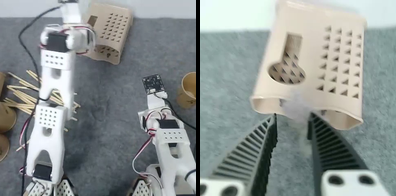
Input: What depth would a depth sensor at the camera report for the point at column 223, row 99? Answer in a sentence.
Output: From where the picture was taken, the point at column 223, row 99 is about 10.9 in away.
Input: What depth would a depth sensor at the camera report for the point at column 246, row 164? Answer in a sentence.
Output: From where the picture was taken, the point at column 246, row 164 is about 3.5 in away.
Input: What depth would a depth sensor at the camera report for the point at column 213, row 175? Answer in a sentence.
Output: From where the picture was taken, the point at column 213, row 175 is about 3.2 in away.
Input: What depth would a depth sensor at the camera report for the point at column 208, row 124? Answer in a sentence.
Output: From where the picture was taken, the point at column 208, row 124 is about 10.6 in away.
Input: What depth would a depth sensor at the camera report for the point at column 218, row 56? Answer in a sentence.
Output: From where the picture was taken, the point at column 218, row 56 is about 11.7 in away.
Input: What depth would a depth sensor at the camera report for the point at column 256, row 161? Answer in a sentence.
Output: From where the picture was taken, the point at column 256, row 161 is about 3.6 in away.
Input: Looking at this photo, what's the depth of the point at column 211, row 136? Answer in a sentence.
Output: The estimated depth of the point at column 211, row 136 from the camera is 10.5 in.
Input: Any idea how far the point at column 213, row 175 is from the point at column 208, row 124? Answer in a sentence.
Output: The segment joining the point at column 213, row 175 and the point at column 208, row 124 has a length of 8.3 in.
